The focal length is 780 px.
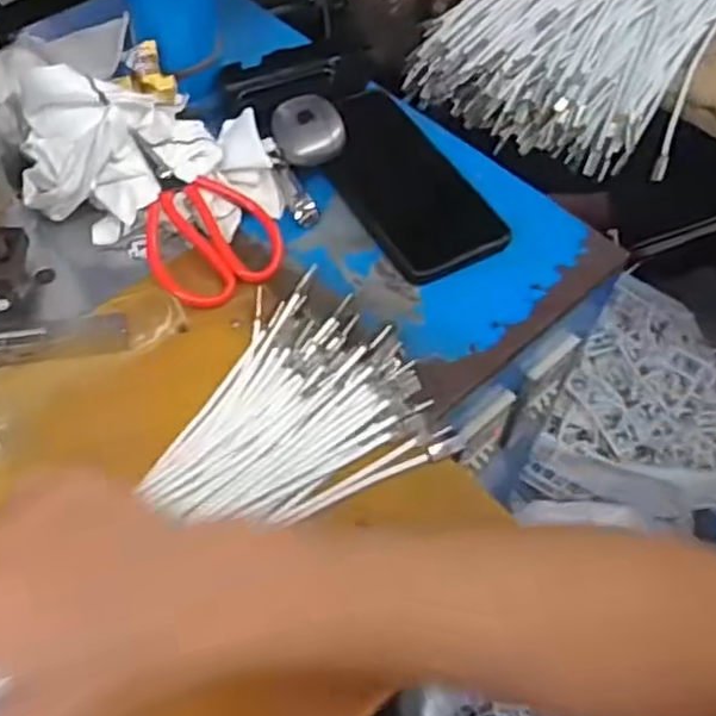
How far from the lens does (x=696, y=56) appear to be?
2.141ft

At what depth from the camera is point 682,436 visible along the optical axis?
854 millimetres

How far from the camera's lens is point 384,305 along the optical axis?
467mm

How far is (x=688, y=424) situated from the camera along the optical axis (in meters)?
0.855

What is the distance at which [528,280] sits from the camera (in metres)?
0.482

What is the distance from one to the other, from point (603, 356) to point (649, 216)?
49.5 centimetres

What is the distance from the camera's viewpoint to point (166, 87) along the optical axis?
46.5cm

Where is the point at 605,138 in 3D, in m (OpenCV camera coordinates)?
(0.202, -0.186, 0.649)

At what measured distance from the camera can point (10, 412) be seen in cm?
41.3

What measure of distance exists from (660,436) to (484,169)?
437 mm

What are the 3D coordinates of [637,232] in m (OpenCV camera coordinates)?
(0.437, -0.210, 1.273)

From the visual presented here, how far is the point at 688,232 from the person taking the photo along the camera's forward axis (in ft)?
3.990

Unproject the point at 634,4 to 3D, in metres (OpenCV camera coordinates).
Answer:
(0.215, -0.281, 0.604)

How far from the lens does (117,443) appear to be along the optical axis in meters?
0.412
